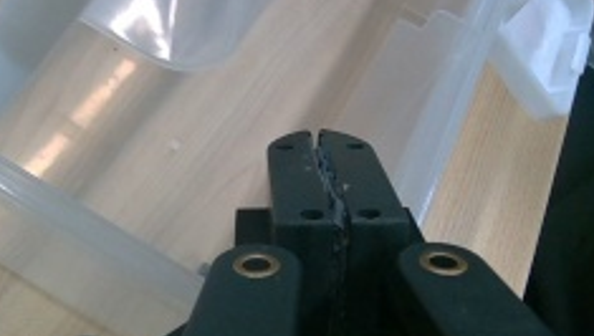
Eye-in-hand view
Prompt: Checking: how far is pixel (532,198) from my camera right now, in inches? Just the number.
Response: 10.2

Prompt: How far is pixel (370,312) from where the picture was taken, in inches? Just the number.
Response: 3.5

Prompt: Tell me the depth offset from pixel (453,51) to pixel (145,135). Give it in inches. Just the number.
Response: 2.6

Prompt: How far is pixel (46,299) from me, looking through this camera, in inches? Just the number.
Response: 7.1

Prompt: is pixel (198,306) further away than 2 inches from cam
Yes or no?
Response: yes

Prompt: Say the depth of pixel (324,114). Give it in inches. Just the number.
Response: 9.8

